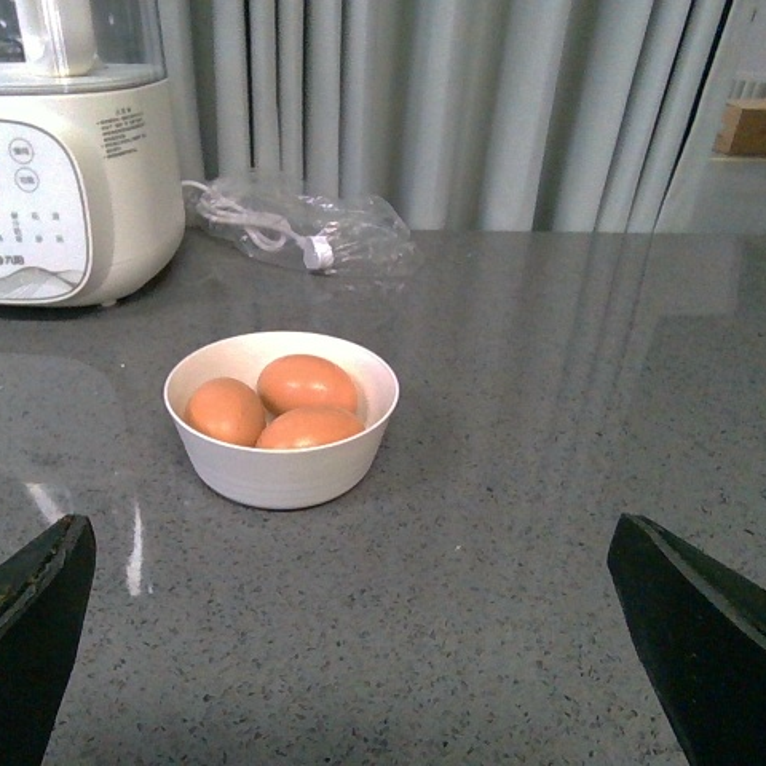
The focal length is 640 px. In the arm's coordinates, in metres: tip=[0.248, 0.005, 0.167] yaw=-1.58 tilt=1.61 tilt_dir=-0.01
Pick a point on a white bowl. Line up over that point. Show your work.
White bowl: at (278, 479)
Going straight down, the gripper lands: below the picture
Offset right in the picture ≈ -0.017 m
Offset up in the picture ≈ 0.161 m
Picture right, in the arm's axes = (cos(yaw), sin(yaw)) = (cos(-1.58), sin(-1.58)) = (-0.009, -1.000)
Picture up, in the arm's axes = (-sin(yaw), cos(yaw)) = (1.000, -0.009)
Move = offset right · picture right + offset up · picture up = -0.017 · (-0.009, -1.000) + 0.161 · (1.000, -0.009) = (0.161, 0.016) m
Target = tip + move = (0.248, 0.005) + (0.161, 0.016) = (0.409, 0.021) m
Distance to move = √(0.161² + 0.016²) = 0.162 m
Lined up before the move (within 0.02 m)? 0.162 ≥ 0.02, so no
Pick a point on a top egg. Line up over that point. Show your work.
Top egg: at (296, 382)
Going straight down, the gripper lands: below the picture
Offset right in the picture ≈ -0.009 m
Offset up in the picture ≈ 0.233 m
Picture right, in the arm's axes = (cos(yaw), sin(yaw)) = (cos(-1.58), sin(-1.58)) = (-0.009, -1.000)
Picture up, in the arm's axes = (-sin(yaw), cos(yaw)) = (1.000, -0.009)
Move = offset right · picture right + offset up · picture up = -0.009 · (-0.009, -1.000) + 0.233 · (1.000, -0.009) = (0.233, 0.007) m
Target = tip + move = (0.248, 0.005) + (0.233, 0.007) = (0.481, 0.012) m
Distance to move = √(0.233² + 0.007²) = 0.233 m
Lined up before the move (within 0.02 m)? 0.233 ≥ 0.02, so no
